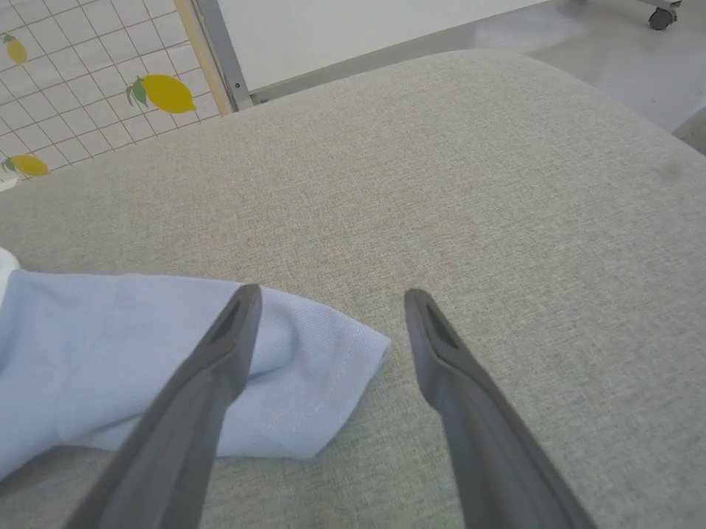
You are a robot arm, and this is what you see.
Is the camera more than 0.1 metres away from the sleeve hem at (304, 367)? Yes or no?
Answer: yes
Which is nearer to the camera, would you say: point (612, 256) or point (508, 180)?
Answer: point (612, 256)
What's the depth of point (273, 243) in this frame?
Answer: 0.197 metres
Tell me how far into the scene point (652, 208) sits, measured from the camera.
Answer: 0.201 metres
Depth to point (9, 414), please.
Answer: 0.124 metres
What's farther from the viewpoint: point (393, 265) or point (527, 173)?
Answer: point (527, 173)
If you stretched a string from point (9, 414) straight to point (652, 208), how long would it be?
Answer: 0.312 metres
